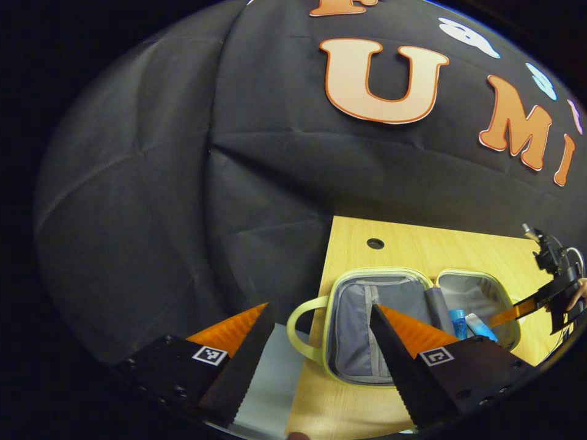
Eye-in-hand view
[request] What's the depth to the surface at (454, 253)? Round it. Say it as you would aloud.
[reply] forty-nine centimetres
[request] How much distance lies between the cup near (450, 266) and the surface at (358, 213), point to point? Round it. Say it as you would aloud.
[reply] no cup in view
